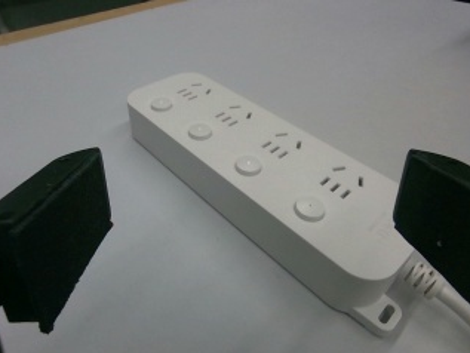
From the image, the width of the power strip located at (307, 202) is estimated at 73 millimeters.
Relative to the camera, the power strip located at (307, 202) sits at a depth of 159 millimeters.
